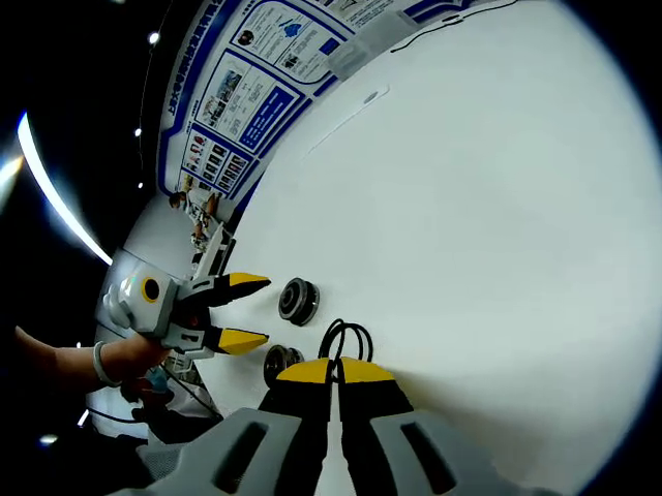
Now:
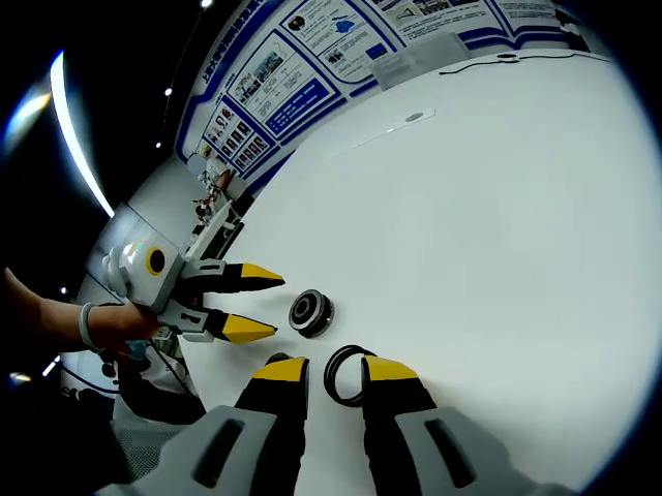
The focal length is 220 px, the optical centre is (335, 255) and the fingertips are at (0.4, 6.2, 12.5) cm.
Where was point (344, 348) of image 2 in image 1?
[333, 326]
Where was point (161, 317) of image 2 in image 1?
[165, 341]
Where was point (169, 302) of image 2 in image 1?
[169, 325]
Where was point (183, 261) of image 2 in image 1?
[177, 285]
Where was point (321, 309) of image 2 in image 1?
[304, 294]
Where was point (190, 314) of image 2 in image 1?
[189, 334]
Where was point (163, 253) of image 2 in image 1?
[157, 281]
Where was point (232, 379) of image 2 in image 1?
[247, 390]
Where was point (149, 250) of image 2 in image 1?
[142, 280]
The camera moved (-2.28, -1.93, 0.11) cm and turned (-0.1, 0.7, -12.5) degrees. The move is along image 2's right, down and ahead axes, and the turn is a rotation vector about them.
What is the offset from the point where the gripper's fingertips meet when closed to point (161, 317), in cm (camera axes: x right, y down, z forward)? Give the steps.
Match in image 1: (165, 341)
Lens distortion: too large to triangulate
Estimated depth ~ 16.7 cm
Right of the camera ~ -17.8 cm
Down from the camera ~ 6.4 cm
From the fingertips = (right, down, depth) - fingertips = (-17.8, 6.4, 16.7) - (0.4, 6.2, 12.5) = (-18.2, 0.2, 4.2) cm
Between the fingers? no
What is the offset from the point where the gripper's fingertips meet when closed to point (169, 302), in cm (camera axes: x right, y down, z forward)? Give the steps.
Match in image 1: (169, 325)
Lens distortion: too large to triangulate
Estimated depth ~ 18.0 cm
Right of the camera ~ -17.6 cm
Down from the camera ~ 5.0 cm
From the fingertips = (right, down, depth) - fingertips = (-17.6, 5.0, 18.0) - (0.4, 6.2, 12.5) = (-18.0, -1.2, 5.5) cm
Between the fingers? no
